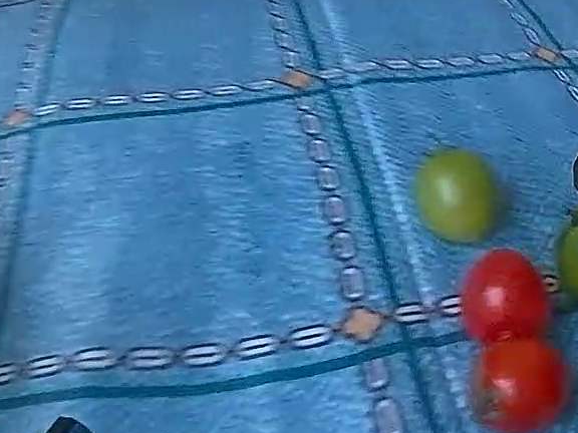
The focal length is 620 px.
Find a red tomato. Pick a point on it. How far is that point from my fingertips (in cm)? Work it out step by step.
Where the fingertips would meet: at (340, 414), depth ≈ 13.1 cm
Red tomato: at (504, 298), depth ≈ 16.7 cm
Ahead = object depth - fingertip depth = 16.7 - 13.1 = 3.6 cm
Right of the fingertips ≈ 4.5 cm
Down from the fingertips ≈ -2.2 cm
Total distance = √(ahead² + right² + down²) = √(3.6² + 4.5² + (-2.2)²) = 6.2 cm
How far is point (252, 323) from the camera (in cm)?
18.4
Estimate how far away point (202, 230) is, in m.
0.207
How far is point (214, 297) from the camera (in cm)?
18.9
